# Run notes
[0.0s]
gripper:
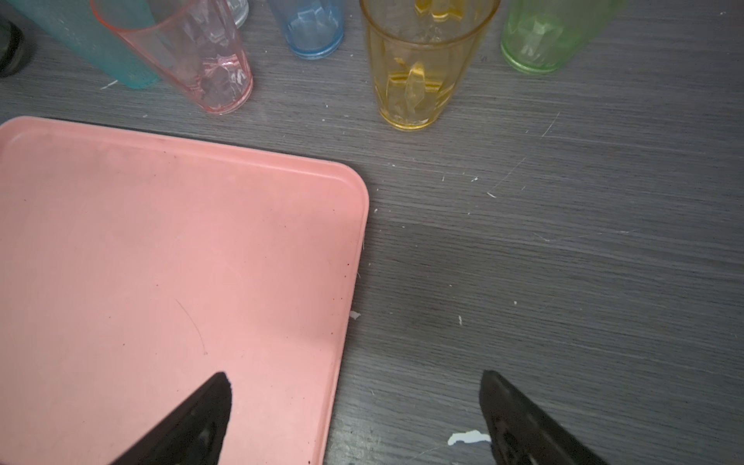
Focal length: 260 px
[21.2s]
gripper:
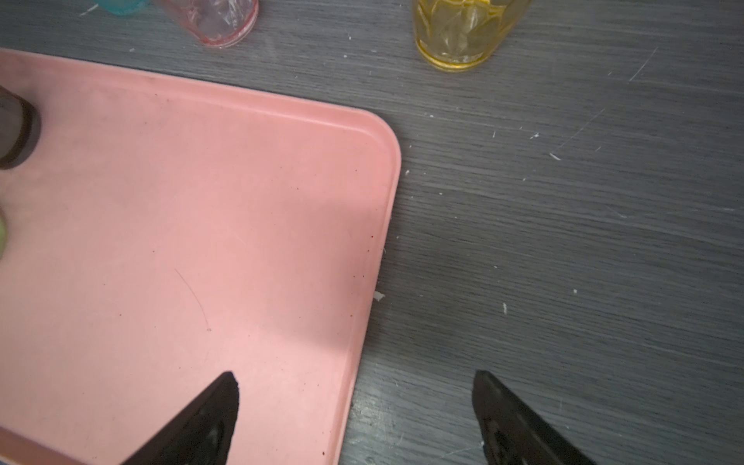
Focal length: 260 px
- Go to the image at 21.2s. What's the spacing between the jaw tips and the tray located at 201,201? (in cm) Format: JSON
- {"result_cm": 16.6}
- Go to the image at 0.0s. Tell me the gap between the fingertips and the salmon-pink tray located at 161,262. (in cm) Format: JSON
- {"result_cm": 21.1}
